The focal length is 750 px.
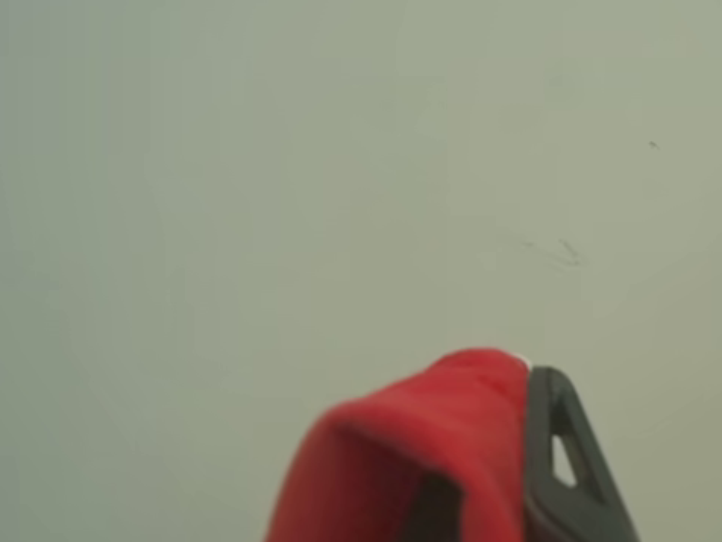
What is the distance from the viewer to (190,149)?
47.0cm

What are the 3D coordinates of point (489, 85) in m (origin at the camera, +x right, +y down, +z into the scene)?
(0.078, -0.113, 0.460)

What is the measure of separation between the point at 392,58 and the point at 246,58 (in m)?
0.082

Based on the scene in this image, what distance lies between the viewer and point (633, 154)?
1.489 feet

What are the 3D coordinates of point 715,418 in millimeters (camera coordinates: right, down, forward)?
(246, 101, 473)

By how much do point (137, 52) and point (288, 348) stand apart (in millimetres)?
185

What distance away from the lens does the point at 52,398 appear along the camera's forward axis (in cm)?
48.5

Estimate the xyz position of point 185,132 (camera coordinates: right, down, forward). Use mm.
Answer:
(-97, -77, 470)

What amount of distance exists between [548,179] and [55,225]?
11.37 inches

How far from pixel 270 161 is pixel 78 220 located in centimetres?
11.4

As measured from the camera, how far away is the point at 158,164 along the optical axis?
1.548 ft

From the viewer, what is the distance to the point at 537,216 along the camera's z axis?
463mm

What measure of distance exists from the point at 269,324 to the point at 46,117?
16.4cm

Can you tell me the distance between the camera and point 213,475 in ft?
1.602

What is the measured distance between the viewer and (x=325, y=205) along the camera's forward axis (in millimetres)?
471

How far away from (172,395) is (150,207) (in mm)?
112

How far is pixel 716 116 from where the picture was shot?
0.447 meters

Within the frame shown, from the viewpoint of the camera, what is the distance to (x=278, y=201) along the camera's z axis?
1.547 feet
